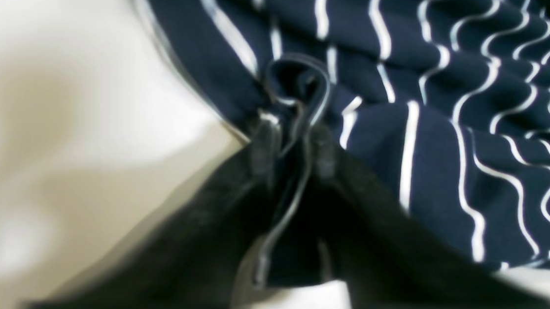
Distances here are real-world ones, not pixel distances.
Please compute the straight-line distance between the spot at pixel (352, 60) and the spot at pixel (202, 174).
8.8 centimeters
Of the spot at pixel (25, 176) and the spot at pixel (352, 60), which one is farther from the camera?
the spot at pixel (352, 60)
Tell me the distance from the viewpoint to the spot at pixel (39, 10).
10.4 centimeters
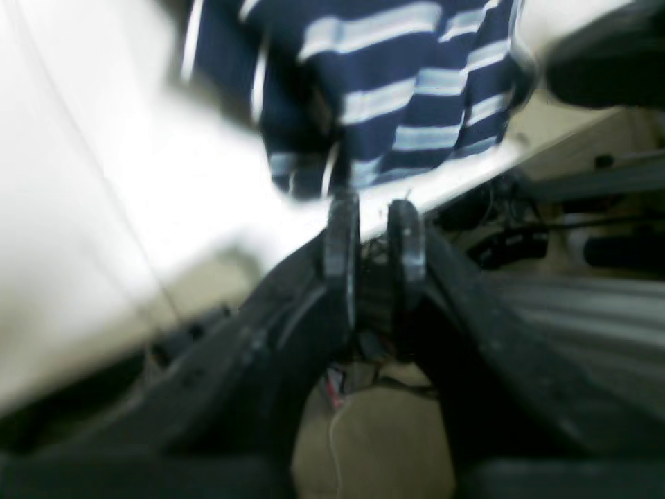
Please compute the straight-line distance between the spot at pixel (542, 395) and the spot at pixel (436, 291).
3.1 centimeters
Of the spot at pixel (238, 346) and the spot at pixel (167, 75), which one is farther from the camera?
the spot at pixel (167, 75)
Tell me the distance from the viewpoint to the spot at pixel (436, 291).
7.9 centimeters
